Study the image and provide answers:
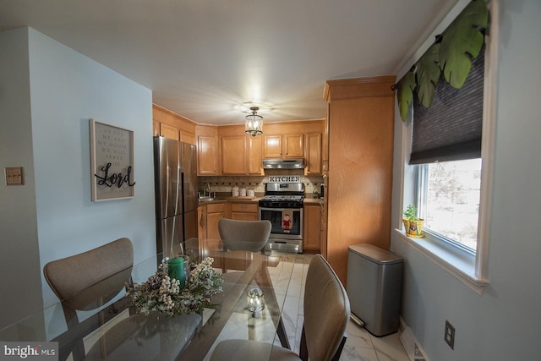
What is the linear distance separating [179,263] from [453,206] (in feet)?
5.50

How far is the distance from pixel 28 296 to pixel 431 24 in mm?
3260

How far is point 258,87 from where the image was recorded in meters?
2.22

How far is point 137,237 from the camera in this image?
2191 mm

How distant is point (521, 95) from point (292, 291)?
7.51 ft

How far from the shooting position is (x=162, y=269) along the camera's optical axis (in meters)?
1.20

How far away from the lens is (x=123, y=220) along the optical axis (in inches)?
79.7

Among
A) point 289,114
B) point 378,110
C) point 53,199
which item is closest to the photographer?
point 53,199

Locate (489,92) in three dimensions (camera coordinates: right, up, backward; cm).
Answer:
(97, 39, -90)

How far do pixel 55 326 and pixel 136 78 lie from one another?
6.71 ft

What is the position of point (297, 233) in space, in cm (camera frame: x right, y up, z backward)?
(47, -90, -345)

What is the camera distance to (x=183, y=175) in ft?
9.46

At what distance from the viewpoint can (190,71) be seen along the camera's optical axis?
1.86 m

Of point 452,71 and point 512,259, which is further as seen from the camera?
point 452,71

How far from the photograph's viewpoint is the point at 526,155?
0.75 metres

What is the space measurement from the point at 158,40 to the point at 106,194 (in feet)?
4.45

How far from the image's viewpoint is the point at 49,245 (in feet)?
4.68

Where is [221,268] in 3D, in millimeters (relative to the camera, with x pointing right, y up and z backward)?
(-416, -739, -1708)

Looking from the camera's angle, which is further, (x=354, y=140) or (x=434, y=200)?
(x=354, y=140)

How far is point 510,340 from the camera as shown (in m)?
0.80

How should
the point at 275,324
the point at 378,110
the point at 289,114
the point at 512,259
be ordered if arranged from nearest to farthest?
the point at 512,259 < the point at 275,324 < the point at 378,110 < the point at 289,114

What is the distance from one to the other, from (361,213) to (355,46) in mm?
1472

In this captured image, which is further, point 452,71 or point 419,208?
point 419,208
